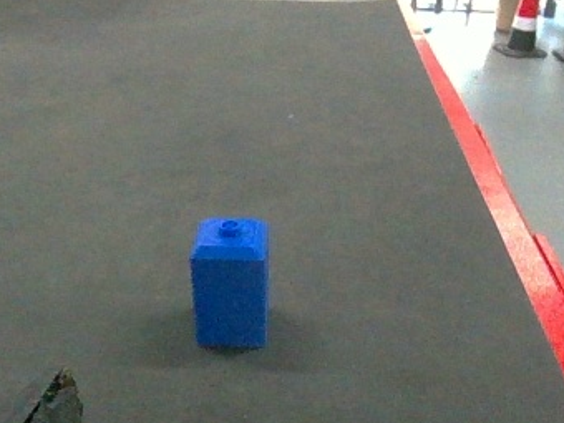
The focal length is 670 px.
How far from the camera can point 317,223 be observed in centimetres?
58.3

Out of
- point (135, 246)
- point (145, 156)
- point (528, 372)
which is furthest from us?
point (145, 156)

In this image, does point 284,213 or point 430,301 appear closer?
point 430,301

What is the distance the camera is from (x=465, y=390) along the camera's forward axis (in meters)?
0.398

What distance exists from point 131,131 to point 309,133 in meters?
0.204

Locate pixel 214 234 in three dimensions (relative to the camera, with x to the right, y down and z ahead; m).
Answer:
(-0.041, 0.014, 0.408)

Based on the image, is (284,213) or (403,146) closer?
(284,213)

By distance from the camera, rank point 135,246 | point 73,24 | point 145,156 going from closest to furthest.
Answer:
point 135,246, point 145,156, point 73,24

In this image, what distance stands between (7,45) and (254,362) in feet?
2.856

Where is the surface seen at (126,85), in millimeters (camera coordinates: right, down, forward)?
(-211, -171, 917)

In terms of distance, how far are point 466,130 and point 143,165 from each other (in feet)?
1.261

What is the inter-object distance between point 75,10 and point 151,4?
0.153 m

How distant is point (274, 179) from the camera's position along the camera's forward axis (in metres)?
0.663

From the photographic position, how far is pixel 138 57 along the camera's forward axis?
3.383 ft

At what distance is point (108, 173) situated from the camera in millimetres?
668

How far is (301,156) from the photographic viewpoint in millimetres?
717

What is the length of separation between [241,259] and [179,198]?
24.1 cm

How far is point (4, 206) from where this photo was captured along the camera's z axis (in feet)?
1.961

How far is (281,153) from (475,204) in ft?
0.707

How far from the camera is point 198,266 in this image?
397mm

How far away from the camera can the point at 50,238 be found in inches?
21.51

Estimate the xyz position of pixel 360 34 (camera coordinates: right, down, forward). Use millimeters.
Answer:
(137, -310, 1179)

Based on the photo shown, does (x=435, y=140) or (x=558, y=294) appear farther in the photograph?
(x=435, y=140)
